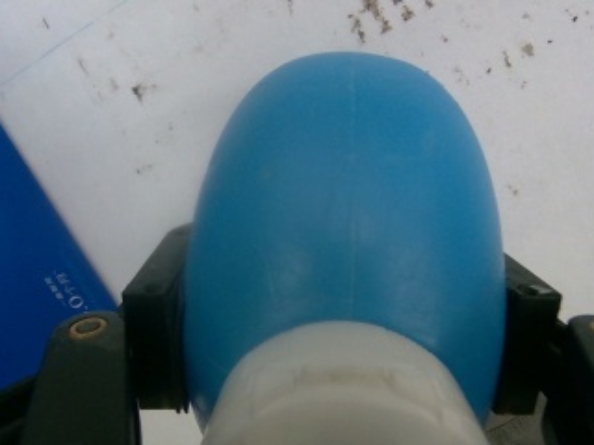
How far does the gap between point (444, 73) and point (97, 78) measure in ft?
0.59

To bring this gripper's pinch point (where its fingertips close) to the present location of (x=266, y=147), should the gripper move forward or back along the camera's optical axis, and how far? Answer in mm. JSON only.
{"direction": "back", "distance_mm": 38}

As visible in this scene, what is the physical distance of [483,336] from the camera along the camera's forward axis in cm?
7.4

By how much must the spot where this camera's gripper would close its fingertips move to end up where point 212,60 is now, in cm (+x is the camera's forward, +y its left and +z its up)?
(9.1, 4.8, 9.1)

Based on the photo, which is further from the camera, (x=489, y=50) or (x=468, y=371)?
(x=489, y=50)

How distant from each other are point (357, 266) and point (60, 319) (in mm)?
189

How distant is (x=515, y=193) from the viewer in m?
0.22

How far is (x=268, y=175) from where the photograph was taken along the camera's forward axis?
7.4 centimetres

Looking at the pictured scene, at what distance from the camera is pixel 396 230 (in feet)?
0.23

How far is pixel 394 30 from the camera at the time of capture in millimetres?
197

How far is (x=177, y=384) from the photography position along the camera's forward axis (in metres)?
0.08

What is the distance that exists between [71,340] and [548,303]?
84 millimetres

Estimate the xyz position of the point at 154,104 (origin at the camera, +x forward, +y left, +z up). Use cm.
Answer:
(21.2, 7.6, 6.3)

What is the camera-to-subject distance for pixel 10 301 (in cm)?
17.7

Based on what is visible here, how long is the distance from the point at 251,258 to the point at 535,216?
201mm

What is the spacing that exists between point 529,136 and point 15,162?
0.27 meters

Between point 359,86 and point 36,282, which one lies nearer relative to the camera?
point 359,86

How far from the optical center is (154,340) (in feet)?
0.24

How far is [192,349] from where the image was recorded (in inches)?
2.96

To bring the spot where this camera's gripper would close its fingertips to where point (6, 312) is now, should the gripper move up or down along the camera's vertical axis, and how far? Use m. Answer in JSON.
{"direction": "down", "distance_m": 0.033}

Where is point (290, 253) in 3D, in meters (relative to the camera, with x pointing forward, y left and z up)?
(0.069, 0.001, -0.005)

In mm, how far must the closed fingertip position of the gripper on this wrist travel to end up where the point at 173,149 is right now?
135

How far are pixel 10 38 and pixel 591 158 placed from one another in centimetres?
30.8

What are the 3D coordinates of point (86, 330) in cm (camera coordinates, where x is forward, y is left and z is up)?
(6.9, 3.7, -1.9)

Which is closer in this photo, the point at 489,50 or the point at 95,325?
the point at 95,325
